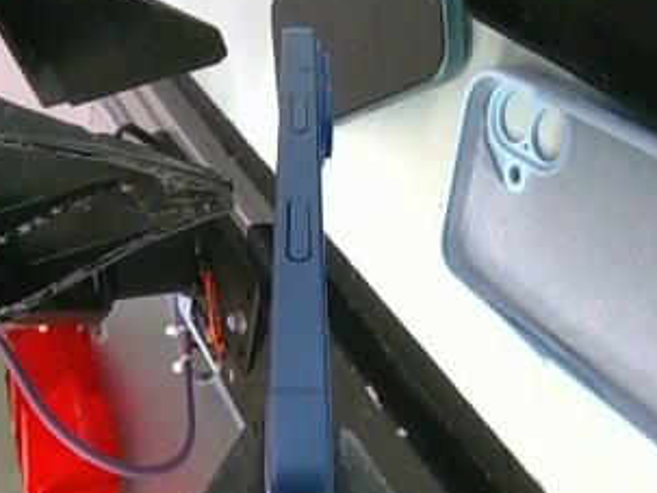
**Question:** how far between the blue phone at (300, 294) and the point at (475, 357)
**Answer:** 8.0 inches

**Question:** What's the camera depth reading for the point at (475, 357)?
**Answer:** 12.3 inches

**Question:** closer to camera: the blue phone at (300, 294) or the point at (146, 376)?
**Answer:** The blue phone at (300, 294)

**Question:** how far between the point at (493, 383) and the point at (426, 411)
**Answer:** 2.4 inches

